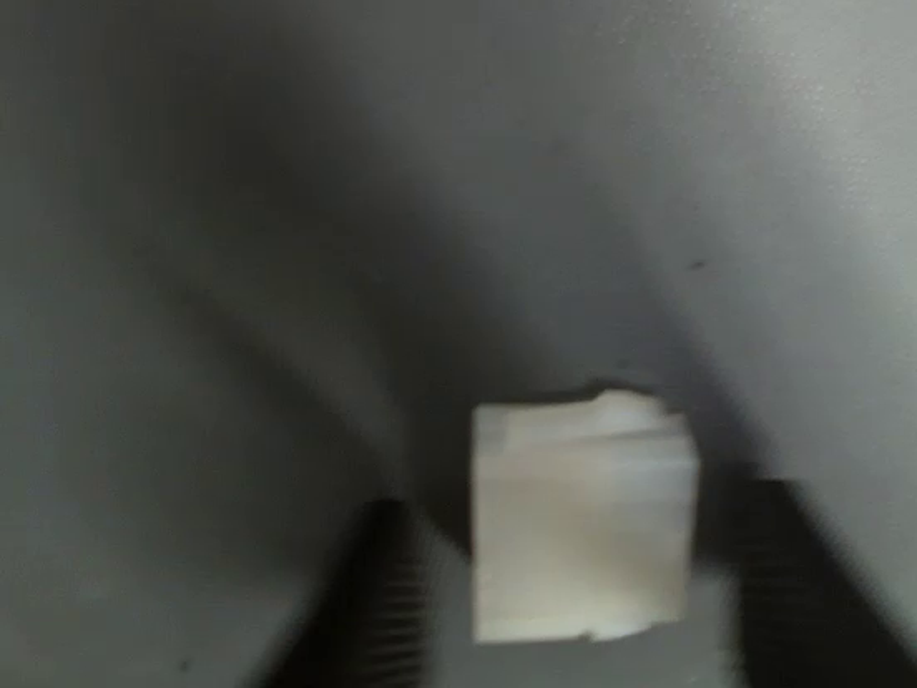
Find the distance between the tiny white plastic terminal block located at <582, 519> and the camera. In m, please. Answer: The camera sees the tiny white plastic terminal block located at <582, 519> at a depth of 0.110 m.
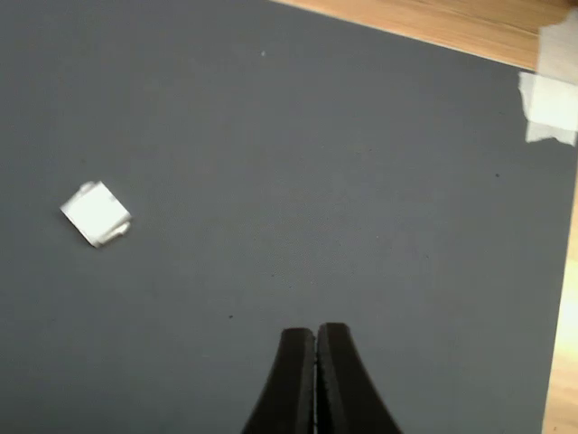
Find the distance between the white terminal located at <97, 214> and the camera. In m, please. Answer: The camera sees the white terminal located at <97, 214> at a depth of 0.281 m.
